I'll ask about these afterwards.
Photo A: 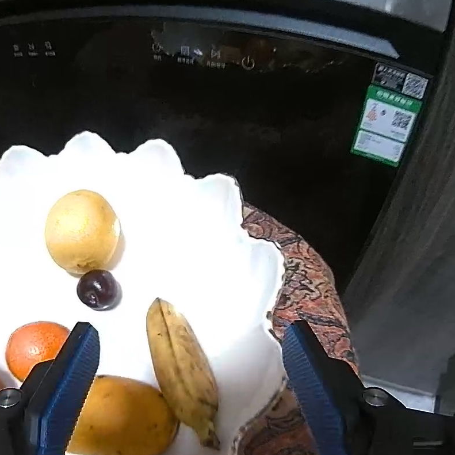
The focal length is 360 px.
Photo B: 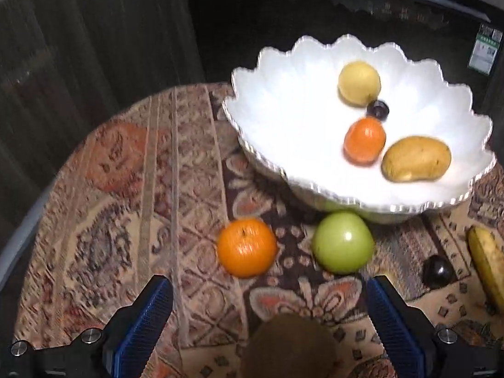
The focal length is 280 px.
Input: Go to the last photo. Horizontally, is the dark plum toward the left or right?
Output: Right
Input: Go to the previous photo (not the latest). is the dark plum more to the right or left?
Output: Left
